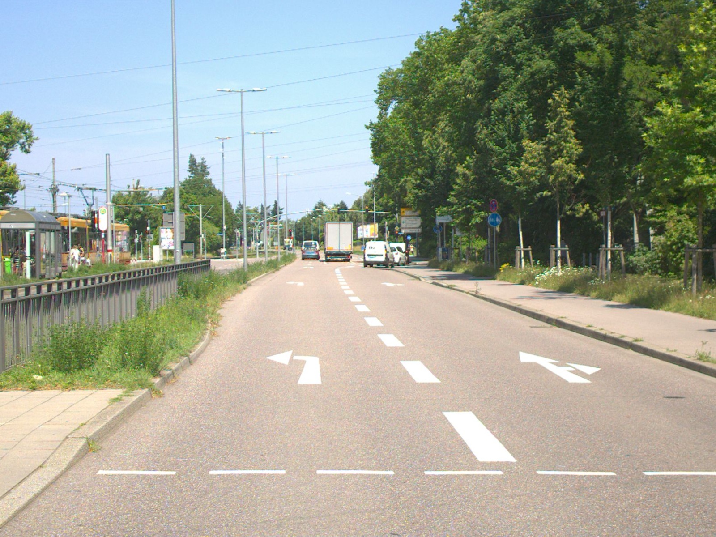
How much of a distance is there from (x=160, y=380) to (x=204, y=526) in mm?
7199

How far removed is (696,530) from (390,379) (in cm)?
892

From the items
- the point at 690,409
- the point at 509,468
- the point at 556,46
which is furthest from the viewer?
the point at 556,46

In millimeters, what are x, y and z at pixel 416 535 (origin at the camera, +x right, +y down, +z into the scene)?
(306, 1378, 7972)

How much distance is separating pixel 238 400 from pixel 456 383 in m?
2.78

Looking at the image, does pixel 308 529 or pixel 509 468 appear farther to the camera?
pixel 509 468

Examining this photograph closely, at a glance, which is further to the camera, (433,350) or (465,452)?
(433,350)

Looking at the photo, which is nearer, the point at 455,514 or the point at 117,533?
the point at 117,533

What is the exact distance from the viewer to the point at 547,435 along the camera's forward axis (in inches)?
473

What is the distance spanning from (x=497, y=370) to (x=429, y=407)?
4.31 m

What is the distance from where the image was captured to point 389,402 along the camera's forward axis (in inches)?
570

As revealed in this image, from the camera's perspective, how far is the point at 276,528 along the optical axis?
26.7ft

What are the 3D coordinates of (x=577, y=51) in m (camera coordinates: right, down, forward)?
(8.59, -8.44, 60.14)

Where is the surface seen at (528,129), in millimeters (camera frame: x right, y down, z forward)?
(6600, -5368, 59594)

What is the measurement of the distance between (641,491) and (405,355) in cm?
1107

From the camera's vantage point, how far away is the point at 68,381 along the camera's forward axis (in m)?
14.9

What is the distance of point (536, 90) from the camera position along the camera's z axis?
194 ft

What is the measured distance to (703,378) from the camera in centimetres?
1735

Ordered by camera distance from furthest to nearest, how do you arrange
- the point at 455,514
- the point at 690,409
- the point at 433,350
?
the point at 433,350 → the point at 690,409 → the point at 455,514

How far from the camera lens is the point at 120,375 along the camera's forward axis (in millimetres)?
15316

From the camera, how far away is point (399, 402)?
1450 centimetres

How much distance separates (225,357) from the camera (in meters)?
20.1

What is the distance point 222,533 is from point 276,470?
7.16ft
